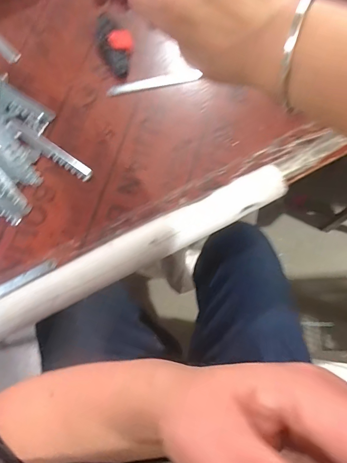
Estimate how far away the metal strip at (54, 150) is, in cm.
46.5
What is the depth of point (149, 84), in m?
0.499
